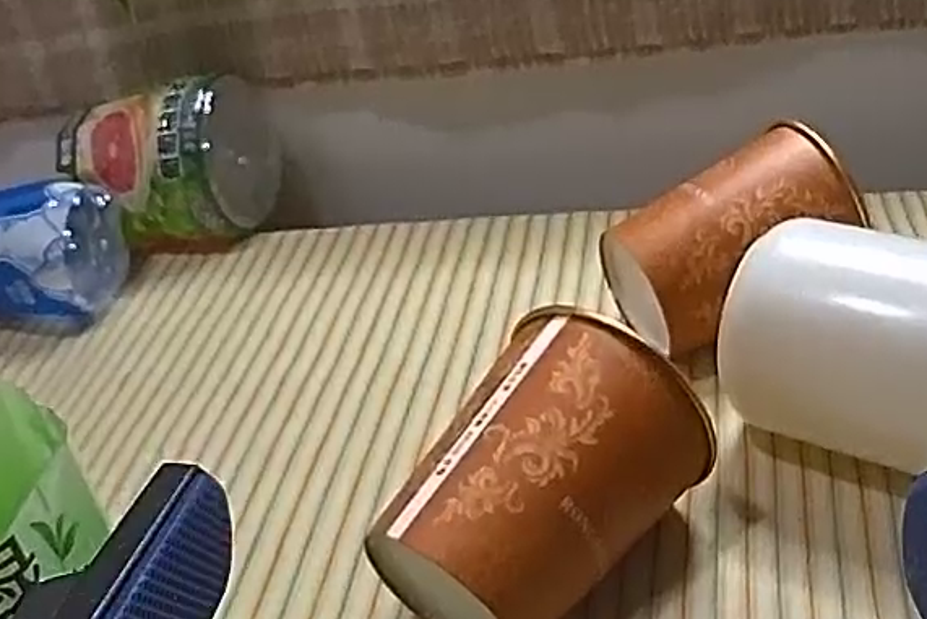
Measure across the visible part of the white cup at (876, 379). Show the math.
True size ≈ 6.7 cm
Edge pixels: (860, 457), (907, 238)
Size in pixels = sqrt((907 - 860)^2 + (457 - 238)^2) = 224 px
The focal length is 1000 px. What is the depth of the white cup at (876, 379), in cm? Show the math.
Depth = focal length * true size / size in pixels = 1000 * 6.7 / 224 = 29.9 cm
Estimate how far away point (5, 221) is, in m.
0.405
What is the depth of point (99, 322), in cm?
43.1
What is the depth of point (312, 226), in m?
0.527
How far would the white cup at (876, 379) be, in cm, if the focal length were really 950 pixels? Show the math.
Depth = focal length * true size / size in pixels = 950 * 6.7 / 224 = 28.4 cm
